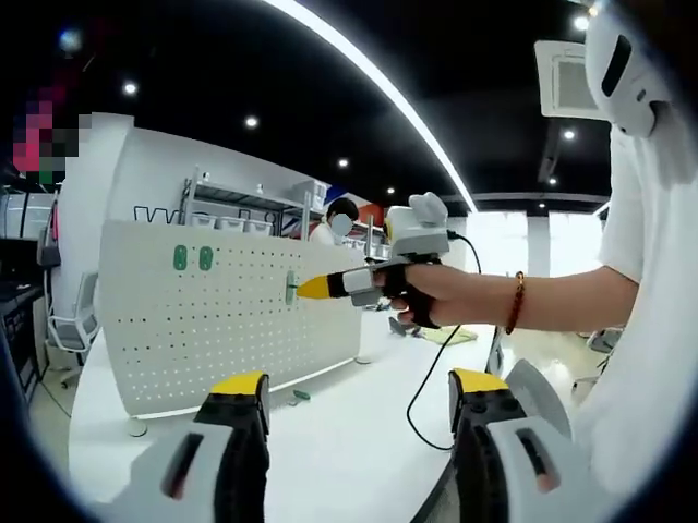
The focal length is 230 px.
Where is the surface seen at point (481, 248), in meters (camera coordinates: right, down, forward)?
(3.277, -0.464, 5.325)

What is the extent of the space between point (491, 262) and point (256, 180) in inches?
215.83

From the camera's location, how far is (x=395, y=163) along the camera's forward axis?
3895 mm

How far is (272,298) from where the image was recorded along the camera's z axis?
490mm

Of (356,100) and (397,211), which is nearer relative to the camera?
(397,211)

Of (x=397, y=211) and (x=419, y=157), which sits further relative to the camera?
(x=419, y=157)

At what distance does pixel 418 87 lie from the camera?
1897 mm

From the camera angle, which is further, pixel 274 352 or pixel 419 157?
pixel 419 157

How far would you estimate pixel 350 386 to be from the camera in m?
0.55

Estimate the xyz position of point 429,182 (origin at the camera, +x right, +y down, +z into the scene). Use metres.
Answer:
(1.614, -1.835, 4.599)

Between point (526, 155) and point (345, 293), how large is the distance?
164.55 inches

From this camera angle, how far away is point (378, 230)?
4.70m

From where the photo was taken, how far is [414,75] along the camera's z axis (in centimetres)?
172.0

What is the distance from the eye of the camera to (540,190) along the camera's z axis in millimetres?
3661

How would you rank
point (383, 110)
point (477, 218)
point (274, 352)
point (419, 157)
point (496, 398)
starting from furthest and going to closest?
point (477, 218) > point (419, 157) > point (383, 110) > point (274, 352) > point (496, 398)

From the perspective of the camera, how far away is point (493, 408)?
6.3 cm

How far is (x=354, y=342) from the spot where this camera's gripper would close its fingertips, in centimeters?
65.2

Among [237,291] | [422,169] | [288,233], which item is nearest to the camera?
[237,291]

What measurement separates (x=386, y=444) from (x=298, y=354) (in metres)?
0.32

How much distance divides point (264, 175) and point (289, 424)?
331.8 cm

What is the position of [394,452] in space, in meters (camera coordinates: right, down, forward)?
(0.067, 0.318, 0.295)

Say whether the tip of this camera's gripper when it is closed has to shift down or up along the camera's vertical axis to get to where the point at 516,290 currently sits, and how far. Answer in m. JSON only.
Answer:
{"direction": "up", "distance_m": 0.026}

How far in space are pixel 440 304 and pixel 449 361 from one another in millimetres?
604

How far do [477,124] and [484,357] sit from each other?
3019 millimetres

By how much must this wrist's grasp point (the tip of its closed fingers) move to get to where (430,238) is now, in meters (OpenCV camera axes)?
(0.084, -0.082, 0.115)

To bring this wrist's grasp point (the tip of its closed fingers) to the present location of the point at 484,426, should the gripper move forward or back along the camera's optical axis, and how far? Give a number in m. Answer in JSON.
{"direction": "back", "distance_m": 0.070}

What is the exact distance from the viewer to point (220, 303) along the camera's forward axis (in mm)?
391
